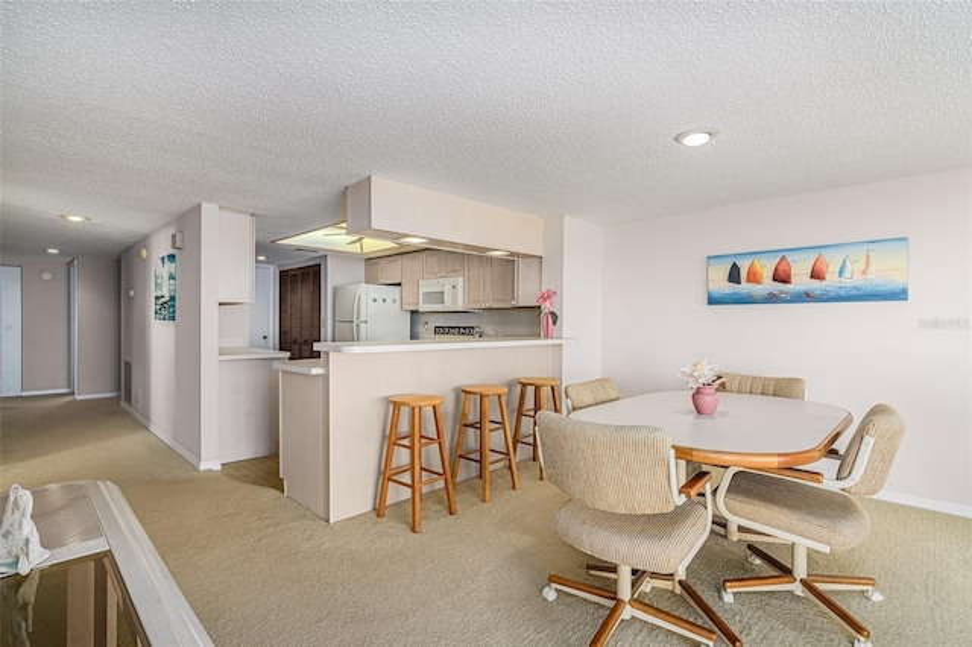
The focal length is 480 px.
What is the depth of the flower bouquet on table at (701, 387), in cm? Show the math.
Edges: (693, 362), (714, 414)
True span ≈ 28.0 cm
Span in pixels = √((714 − 693)² + (414 − 362)²) = 56 px
Depth = focal length × true span / span in pixels = 480 × 28.0 / 56 = 240.0 cm
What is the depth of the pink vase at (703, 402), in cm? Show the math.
Edges: (705, 385), (705, 415)
True span ≈ 15.0 cm
Span in pixels = 415 − 385 = 30 px
Depth = focal length × true span / span in pixels = 480 × 15.0 / 30 = 240.0 cm
